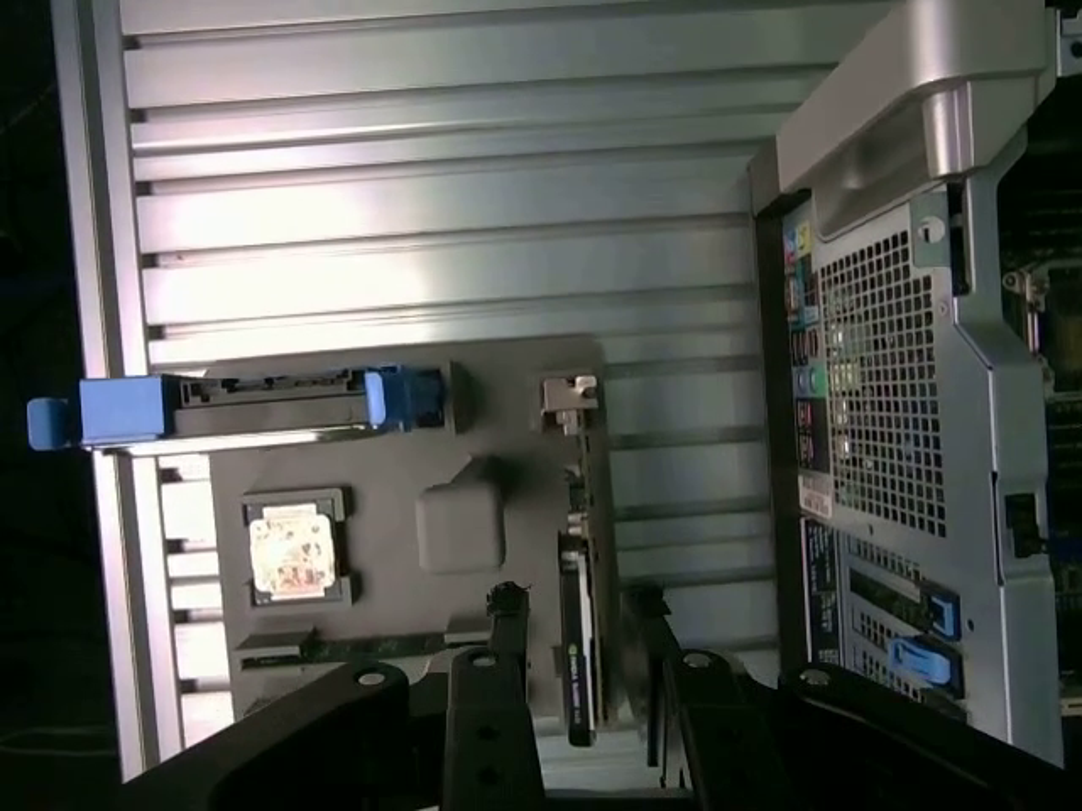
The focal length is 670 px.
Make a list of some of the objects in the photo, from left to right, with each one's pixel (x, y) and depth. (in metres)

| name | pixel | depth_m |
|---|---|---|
| black blue-handled bracket | [120, 414] | 0.210 |
| silver computer case | [893, 169] | 0.247 |

